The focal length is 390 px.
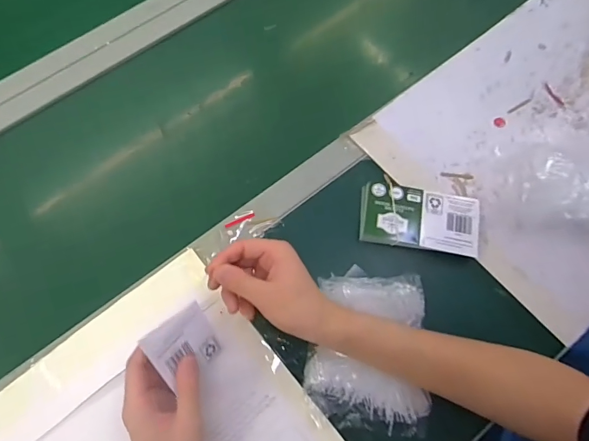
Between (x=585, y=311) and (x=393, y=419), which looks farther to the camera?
(x=585, y=311)

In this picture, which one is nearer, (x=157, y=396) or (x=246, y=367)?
(x=157, y=396)

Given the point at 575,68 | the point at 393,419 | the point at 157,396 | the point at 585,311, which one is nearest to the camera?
the point at 157,396

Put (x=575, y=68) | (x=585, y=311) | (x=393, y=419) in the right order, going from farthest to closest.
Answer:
(x=575, y=68)
(x=585, y=311)
(x=393, y=419)

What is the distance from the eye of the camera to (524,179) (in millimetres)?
480

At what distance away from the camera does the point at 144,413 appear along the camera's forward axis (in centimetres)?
34.1

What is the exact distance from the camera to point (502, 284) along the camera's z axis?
48.3cm

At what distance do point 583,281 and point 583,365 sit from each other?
0.443 metres

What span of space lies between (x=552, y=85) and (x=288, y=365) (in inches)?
20.28

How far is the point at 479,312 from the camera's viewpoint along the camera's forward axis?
480 mm

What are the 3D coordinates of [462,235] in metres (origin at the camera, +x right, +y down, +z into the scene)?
(0.188, 0.016, 0.480)

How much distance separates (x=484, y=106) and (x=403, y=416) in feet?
1.341

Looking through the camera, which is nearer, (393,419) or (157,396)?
(157,396)

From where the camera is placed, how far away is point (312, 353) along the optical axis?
424 mm

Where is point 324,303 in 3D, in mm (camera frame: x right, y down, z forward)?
(26, 78, 384)

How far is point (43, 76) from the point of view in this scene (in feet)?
1.795

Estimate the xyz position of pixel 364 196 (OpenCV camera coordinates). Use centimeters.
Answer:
(8.0, -3.0, 48.8)

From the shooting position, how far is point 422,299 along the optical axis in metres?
0.450

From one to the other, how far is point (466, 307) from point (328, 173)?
22.0 cm

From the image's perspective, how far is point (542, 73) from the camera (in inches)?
22.92

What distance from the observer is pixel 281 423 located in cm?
40.6

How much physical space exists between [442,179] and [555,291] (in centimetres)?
17.0

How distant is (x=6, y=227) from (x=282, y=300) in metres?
0.997
